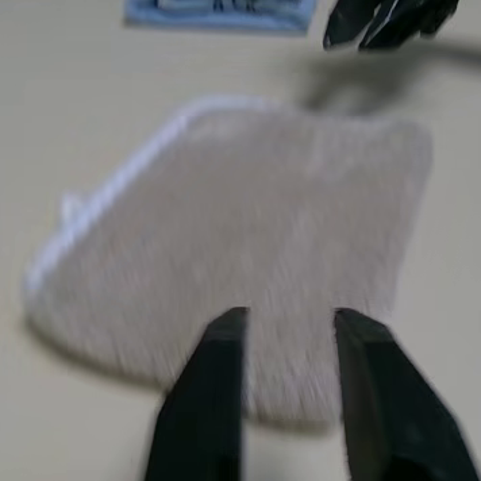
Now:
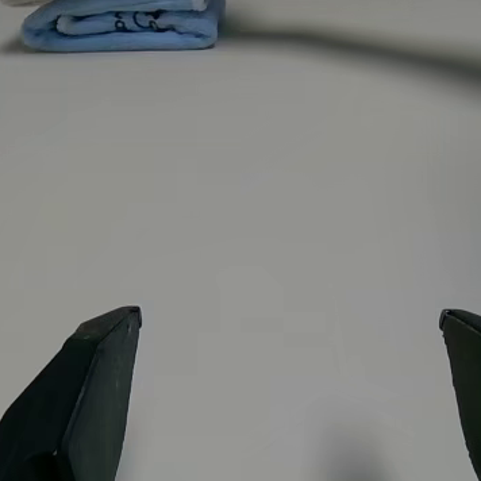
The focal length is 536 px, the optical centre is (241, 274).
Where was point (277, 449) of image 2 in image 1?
hidden
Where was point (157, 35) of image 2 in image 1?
[253, 18]
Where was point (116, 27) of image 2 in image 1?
[214, 8]
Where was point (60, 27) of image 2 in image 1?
[161, 4]
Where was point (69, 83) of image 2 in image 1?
[166, 58]
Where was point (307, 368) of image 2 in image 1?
hidden
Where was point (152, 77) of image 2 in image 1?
[245, 59]
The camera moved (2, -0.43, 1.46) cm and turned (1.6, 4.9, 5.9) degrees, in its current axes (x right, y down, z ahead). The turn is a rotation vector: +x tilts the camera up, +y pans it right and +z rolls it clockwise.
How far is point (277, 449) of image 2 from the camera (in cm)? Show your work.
Match in image 1: hidden, so can't triangulate
Depth: about 18.1 cm
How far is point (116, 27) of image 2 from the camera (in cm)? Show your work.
Match in image 1: (214, 8)
Lens distortion: small
Corrected for the turn = (214, 8) rotated by (-1.6, -4.9, -5.9) degrees = (142, 30)
Shift in x = 142 - 116 = 26 px
Pixels from centre = 142 - 241 = -99 px
Depth = (focal length * move right - pixels from centre * move ahead) / shift = (536 * 2 - (-99) * 1.46) / 26 = (1072 - (-144.54)) / 26 = 1216.54 / 26 = 46.8 cm
